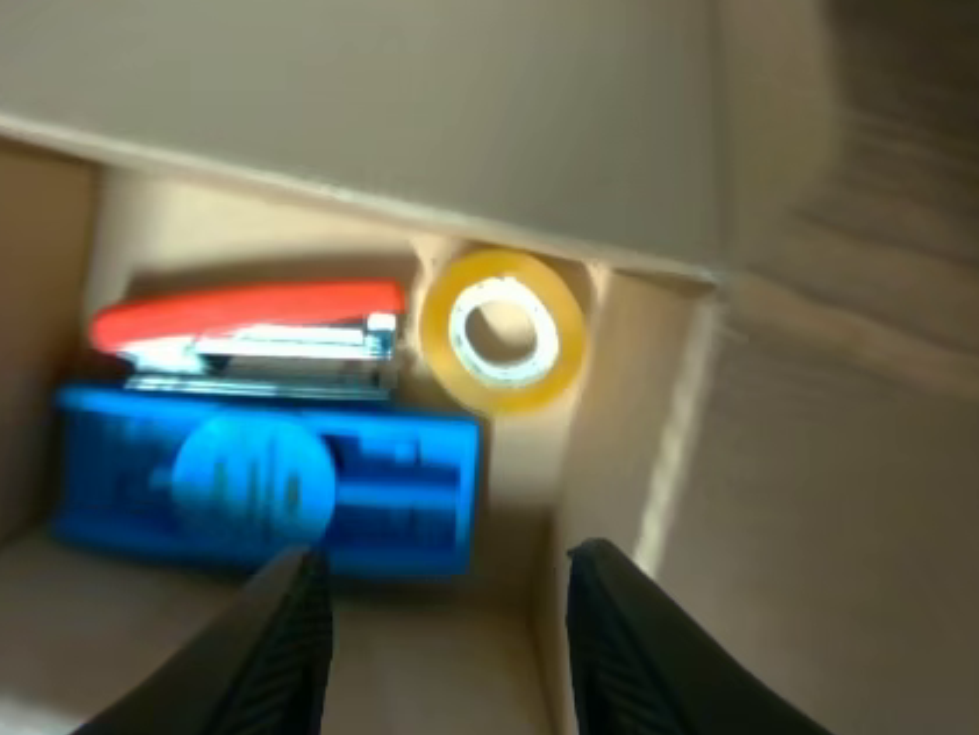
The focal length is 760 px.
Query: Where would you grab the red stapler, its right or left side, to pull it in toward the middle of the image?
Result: right
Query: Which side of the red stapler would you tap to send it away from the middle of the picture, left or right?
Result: right
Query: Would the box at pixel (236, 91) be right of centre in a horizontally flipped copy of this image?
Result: yes
